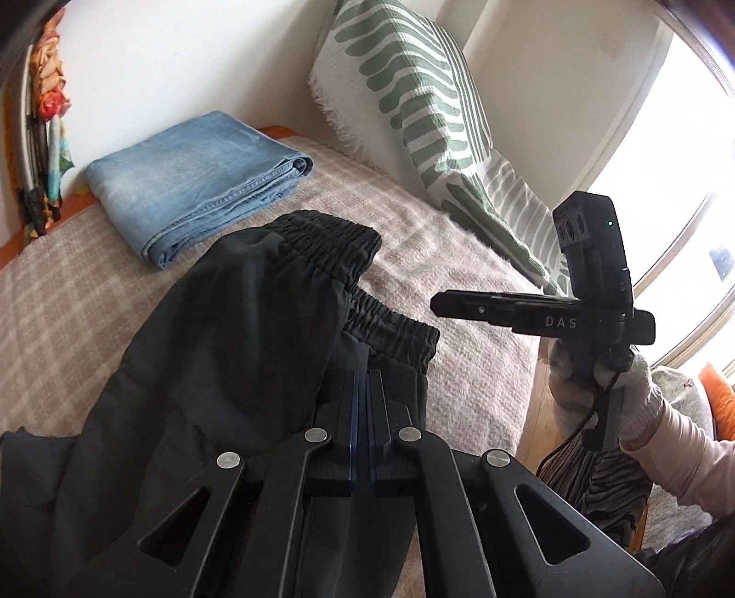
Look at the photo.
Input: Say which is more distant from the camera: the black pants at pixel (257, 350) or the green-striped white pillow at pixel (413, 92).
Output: the green-striped white pillow
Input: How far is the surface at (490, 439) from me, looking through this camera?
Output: 22.3 centimeters
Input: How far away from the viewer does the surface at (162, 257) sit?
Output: 21.1 centimeters
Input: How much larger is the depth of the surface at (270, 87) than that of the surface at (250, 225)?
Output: 14.0 centimeters
